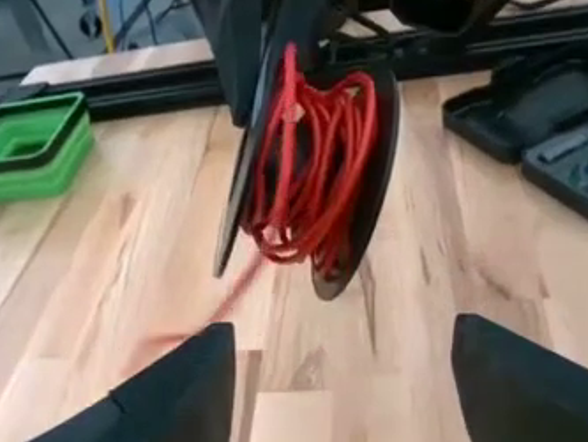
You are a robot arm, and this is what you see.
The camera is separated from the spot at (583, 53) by 53.7 cm.
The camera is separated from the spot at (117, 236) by 48.8 cm.
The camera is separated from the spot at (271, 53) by 17.9 cm.
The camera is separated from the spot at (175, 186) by 52.7 cm.
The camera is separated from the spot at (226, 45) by 18.4 cm.
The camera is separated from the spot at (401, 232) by 42.0 cm.
